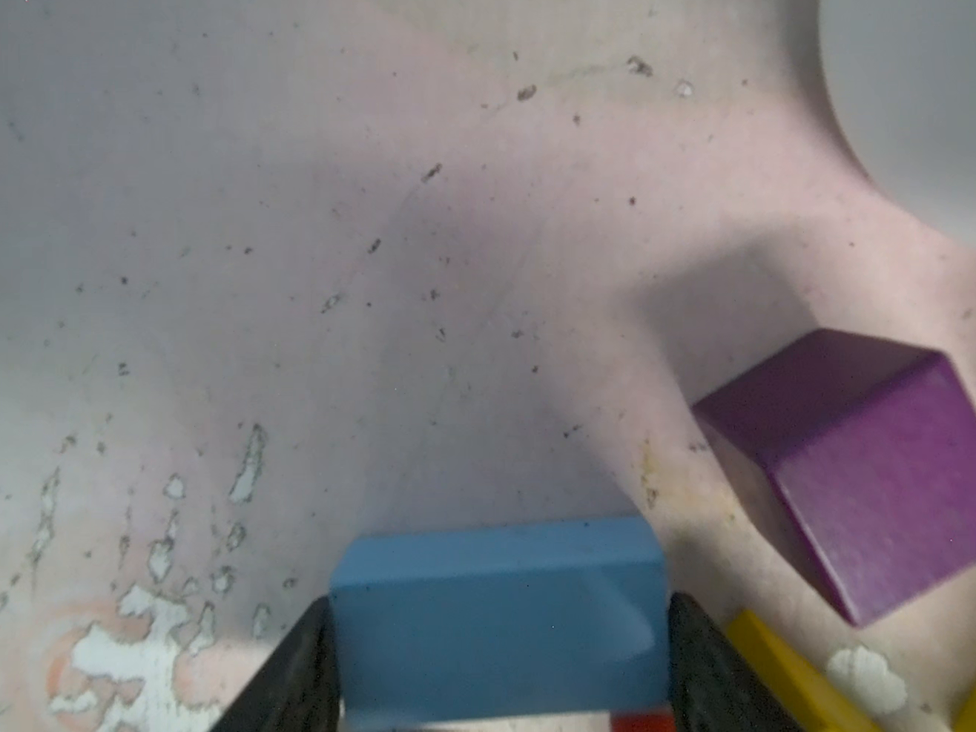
Determine whether the purple cube is wider than 5.5cm.
no
i need the depth for the purple cube
The camera is separated from the purple cube by 7.1cm.
